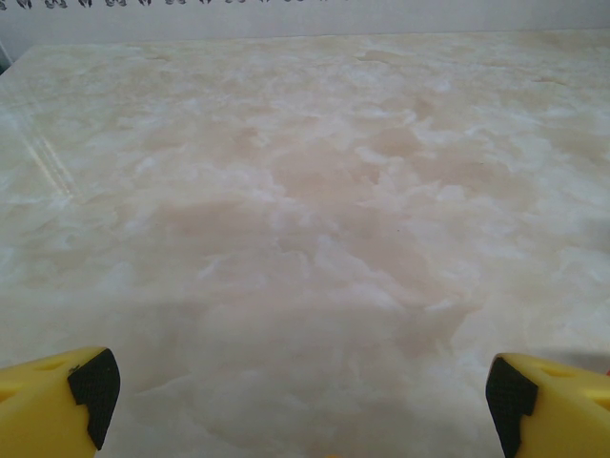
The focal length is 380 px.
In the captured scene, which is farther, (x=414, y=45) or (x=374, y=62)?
(x=414, y=45)

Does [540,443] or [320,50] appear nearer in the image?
[540,443]

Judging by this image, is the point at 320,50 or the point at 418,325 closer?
the point at 418,325

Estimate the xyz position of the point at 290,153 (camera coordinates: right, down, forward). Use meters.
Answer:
(-0.006, -0.056, 0.266)

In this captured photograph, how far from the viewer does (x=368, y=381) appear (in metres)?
0.16

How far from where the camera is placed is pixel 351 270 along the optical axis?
197 millimetres

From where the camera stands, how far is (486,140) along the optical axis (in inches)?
10.69

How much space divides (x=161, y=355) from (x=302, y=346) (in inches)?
2.50

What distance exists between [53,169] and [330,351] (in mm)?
228

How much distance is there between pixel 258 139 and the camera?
10.94 inches

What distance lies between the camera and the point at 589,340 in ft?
0.55

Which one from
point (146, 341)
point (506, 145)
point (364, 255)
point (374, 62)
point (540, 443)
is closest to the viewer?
point (540, 443)

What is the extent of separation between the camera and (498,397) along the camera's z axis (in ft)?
0.29

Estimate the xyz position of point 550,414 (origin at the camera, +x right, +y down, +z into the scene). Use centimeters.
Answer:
(4.9, 3.6, 7.3)

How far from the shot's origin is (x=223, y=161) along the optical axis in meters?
0.26

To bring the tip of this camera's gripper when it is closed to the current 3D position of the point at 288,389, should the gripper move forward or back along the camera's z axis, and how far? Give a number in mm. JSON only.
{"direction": "forward", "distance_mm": 63}

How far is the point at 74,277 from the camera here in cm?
19.7

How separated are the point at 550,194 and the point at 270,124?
0.651ft

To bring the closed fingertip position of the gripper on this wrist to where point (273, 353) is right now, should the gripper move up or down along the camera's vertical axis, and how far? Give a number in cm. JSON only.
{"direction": "down", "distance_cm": 2.0}

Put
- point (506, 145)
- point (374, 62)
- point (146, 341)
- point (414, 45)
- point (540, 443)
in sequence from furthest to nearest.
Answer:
point (414, 45)
point (374, 62)
point (506, 145)
point (146, 341)
point (540, 443)

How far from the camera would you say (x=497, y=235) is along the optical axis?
0.21 m

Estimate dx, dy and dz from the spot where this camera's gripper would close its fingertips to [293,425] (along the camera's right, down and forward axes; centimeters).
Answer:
(-0.3, 4.2, 5.4)

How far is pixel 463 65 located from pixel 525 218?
0.20 metres

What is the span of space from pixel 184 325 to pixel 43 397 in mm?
110

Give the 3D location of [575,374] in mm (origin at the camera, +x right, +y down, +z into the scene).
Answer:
(58, 30, 78)

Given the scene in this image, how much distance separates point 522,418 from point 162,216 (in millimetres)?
203

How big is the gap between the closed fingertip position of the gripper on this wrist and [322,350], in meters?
0.08
